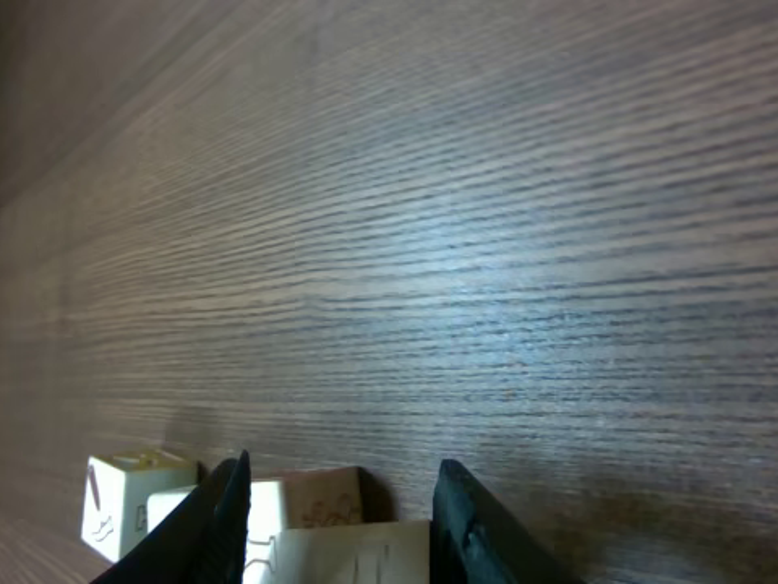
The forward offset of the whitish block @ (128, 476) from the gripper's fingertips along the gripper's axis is 62 millimetres.
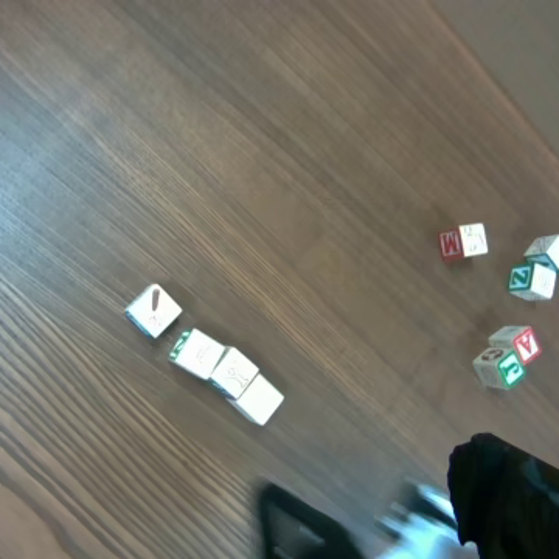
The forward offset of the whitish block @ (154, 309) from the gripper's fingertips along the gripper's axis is 263 millimetres.
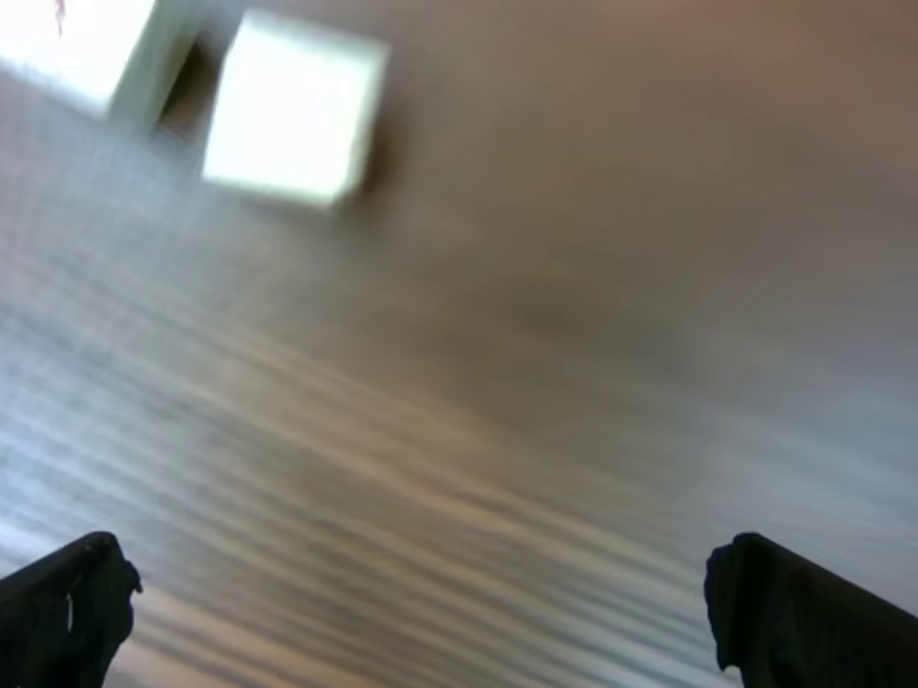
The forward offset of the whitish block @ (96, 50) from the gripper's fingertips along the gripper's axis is 77 millimetres.
